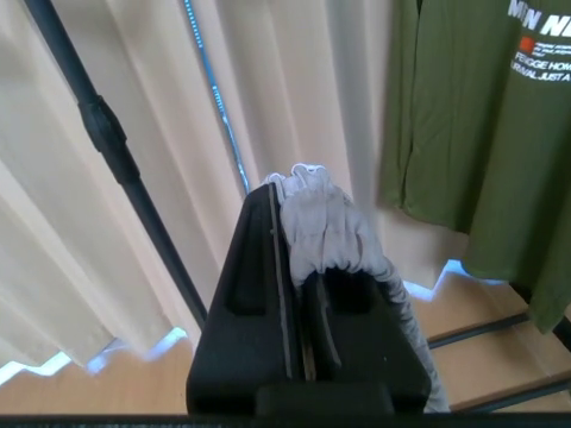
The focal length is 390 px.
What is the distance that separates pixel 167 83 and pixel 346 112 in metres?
0.266

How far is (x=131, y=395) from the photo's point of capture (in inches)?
37.24

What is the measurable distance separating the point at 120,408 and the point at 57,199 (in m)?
0.622

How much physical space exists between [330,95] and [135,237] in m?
0.413

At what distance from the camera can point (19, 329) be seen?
0.807m

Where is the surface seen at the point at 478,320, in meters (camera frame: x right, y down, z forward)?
(0.460, 0.255, 0.961)

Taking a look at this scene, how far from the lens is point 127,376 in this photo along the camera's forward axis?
3.253 feet

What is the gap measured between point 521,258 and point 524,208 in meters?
0.108

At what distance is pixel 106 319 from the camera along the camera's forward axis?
2.801ft

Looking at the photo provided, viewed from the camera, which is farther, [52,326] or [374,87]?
[52,326]

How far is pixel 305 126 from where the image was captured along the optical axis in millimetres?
608

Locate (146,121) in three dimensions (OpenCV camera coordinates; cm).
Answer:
(-20.2, -13.5, 55.4)

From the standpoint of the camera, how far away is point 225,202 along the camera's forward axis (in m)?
0.639

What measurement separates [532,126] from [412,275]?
0.564 metres

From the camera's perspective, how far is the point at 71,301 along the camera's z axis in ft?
2.563

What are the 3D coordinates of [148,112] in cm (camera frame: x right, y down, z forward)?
(-19.7, -14.6, 54.3)

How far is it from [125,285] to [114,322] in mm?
165

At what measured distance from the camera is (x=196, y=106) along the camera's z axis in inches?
20.80

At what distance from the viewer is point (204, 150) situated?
0.575 m
